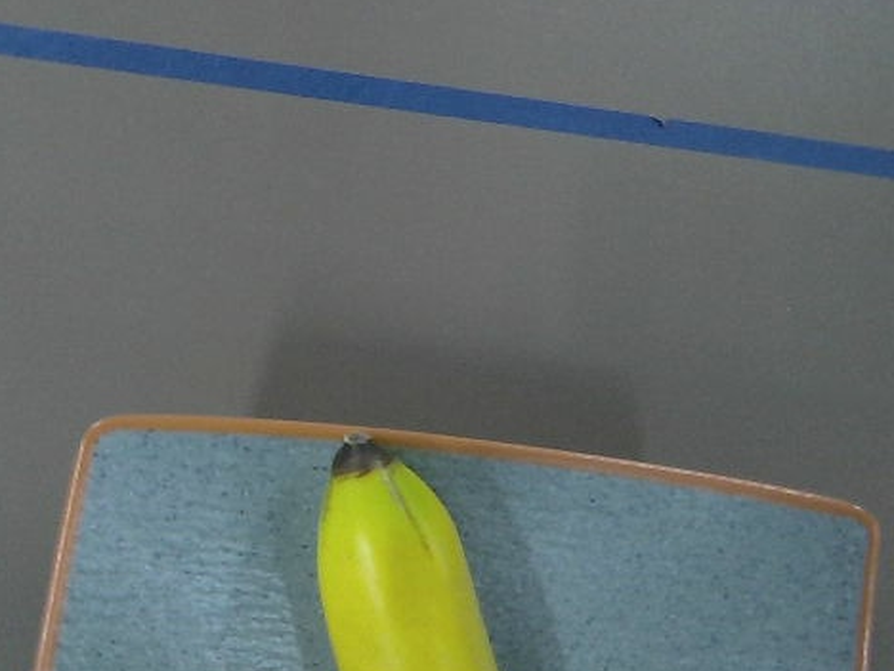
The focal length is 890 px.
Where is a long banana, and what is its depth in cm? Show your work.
Pixel: (402, 610)
Edge pixels: (327, 624), (471, 585)
Size in pixels = sqrt((471 - 327)^2 + (624 - 585)^2) = 149 px
True size: about 3.5 cm
Distance from the camera = focal length * true size / size in pixels = 890 * 3.5 / 149 = 20.9 cm
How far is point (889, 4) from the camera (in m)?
0.32
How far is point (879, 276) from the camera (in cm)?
30.9
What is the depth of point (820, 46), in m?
0.31
